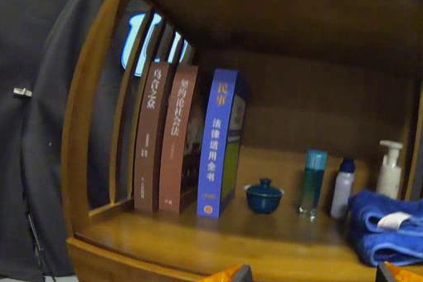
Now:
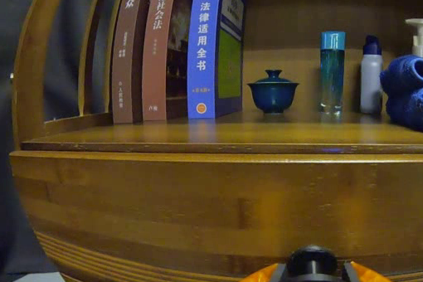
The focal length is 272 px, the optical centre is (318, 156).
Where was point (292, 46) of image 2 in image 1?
[283, 149]
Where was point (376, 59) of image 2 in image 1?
[348, 177]
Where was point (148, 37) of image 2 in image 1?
[167, 140]
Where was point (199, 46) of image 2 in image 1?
[210, 159]
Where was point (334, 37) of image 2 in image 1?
[318, 158]
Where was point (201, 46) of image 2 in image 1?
[212, 160]
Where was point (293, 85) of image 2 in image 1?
[279, 197]
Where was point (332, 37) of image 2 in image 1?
[316, 158]
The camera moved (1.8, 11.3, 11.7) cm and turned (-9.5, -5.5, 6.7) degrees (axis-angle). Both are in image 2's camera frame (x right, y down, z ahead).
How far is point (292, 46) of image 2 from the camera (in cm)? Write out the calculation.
Match in image 1: (283, 149)
Lens distortion: too large to triangulate
Estimated depth ≈ 44.4 cm
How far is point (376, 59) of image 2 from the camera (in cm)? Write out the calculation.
Match in image 1: (348, 177)
Lens distortion: too large to triangulate
Estimated depth ≈ 37.7 cm
